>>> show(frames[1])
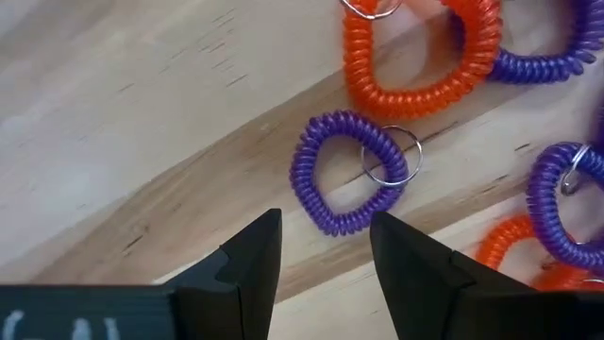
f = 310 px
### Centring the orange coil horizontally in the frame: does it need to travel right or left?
left

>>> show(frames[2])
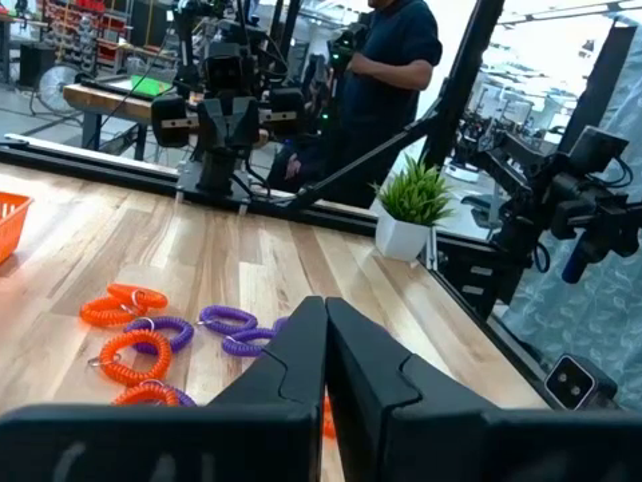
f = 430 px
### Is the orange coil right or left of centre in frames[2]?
left

